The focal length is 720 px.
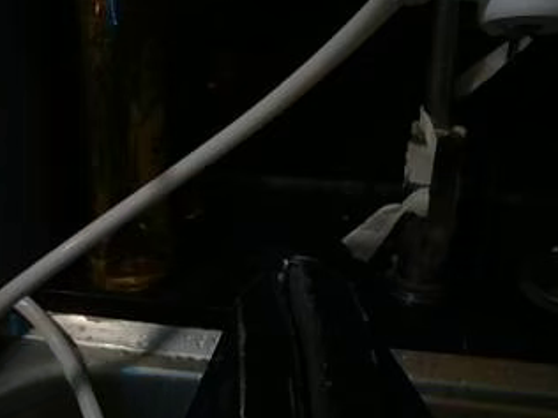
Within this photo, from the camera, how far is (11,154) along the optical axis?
0.40 m

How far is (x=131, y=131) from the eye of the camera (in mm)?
405

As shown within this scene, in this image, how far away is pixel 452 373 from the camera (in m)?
0.41

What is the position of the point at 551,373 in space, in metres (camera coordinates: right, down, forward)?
(0.154, 0.093, 0.413)

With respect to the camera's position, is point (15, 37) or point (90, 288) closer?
point (15, 37)

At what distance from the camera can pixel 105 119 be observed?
399 mm

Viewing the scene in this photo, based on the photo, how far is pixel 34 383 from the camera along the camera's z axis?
0.40 m

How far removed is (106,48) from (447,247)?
0.22m

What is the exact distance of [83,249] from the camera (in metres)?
0.36

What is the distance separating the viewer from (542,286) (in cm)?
44.6

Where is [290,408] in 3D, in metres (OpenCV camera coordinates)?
(0.001, 0.021, 0.074)

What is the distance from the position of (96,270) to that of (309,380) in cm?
38.6

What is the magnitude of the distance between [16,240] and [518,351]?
30.3cm

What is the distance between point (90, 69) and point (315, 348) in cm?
34.3

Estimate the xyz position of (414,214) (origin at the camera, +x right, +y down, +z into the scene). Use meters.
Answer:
(0.075, 0.002, 0.401)

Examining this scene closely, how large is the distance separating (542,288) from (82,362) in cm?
28.3

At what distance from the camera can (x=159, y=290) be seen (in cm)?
44.6

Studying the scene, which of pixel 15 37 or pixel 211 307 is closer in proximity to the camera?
pixel 15 37

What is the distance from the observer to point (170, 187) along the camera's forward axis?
35.9 centimetres

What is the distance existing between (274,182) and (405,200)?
10.7cm
